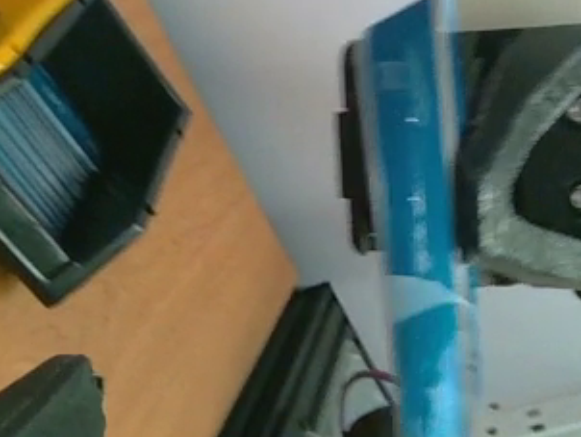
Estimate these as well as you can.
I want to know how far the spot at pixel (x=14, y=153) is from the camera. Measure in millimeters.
Close to 464 mm.
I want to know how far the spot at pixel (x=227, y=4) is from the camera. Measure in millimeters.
Close to 773 mm.
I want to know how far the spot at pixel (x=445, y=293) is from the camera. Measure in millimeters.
Close to 129 mm.
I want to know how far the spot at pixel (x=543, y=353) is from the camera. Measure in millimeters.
Close to 839 mm.
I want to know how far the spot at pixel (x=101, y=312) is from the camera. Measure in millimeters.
Close to 514 mm.
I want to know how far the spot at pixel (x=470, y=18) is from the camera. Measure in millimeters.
Close to 197 mm.
